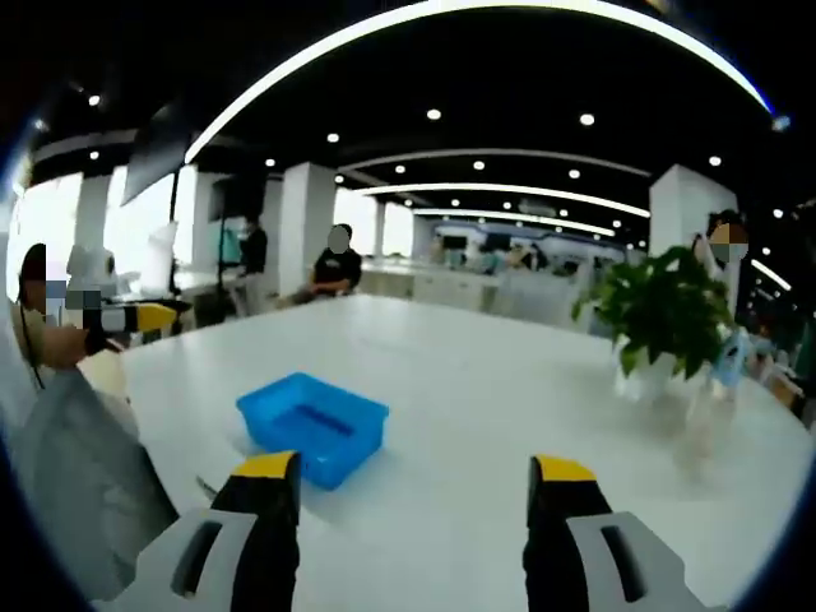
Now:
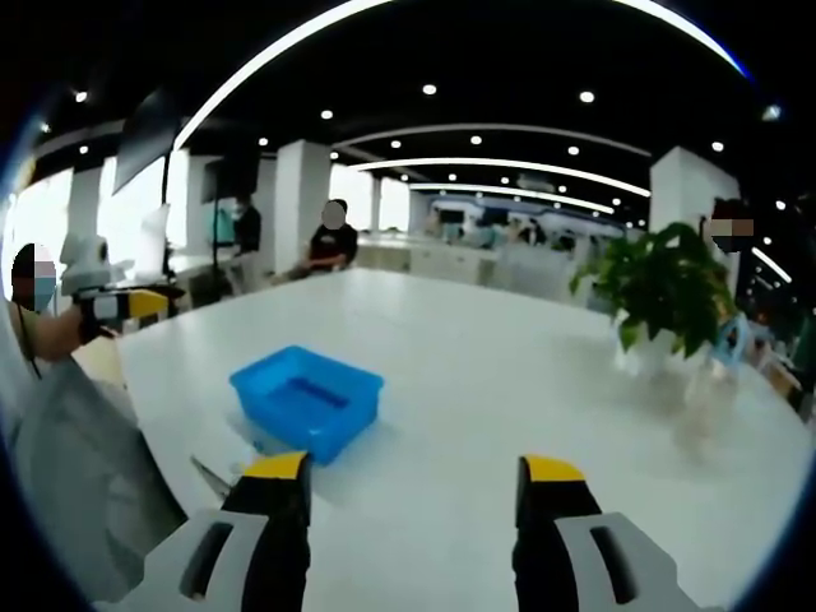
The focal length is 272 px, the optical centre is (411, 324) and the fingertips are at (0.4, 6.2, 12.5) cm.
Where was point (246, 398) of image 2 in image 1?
[252, 423]
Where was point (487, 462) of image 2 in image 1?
[490, 486]
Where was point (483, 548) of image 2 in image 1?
[487, 568]
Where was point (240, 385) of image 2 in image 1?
[246, 410]
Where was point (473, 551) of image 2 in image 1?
[476, 573]
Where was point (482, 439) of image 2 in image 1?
[485, 464]
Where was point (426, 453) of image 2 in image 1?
[429, 479]
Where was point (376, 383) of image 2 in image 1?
[382, 412]
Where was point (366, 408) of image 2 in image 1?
[371, 437]
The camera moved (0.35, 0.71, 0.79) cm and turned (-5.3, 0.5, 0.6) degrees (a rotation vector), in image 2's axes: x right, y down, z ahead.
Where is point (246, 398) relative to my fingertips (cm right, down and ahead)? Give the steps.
Same point in image 1: (252, 423)
Lens distortion: too large to triangulate
Estimated depth ≈ 27.4 cm
Right of the camera ≈ -19.8 cm
Down from the camera ≈ 8.8 cm
From the fingertips = (right, down, depth) - fingertips = (-19.8, 8.8, 27.4) - (0.4, 6.2, 12.5) = (-20.2, 2.6, 14.9) cm
Would the fingertips close on that exact spot? no
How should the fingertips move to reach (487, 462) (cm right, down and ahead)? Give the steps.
Same point in image 1: (490, 486)
Lens distortion: too large to triangulate
Estimated depth ≈ 26.3 cm
Right of the camera ≈ 8.4 cm
Down from the camera ≈ 15.1 cm
From the fingertips = (right, down, depth) - fingertips = (8.4, 15.1, 26.3) - (0.4, 6.2, 12.5) = (8.0, 8.9, 13.8) cm
Would the fingertips close on that exact spot? no
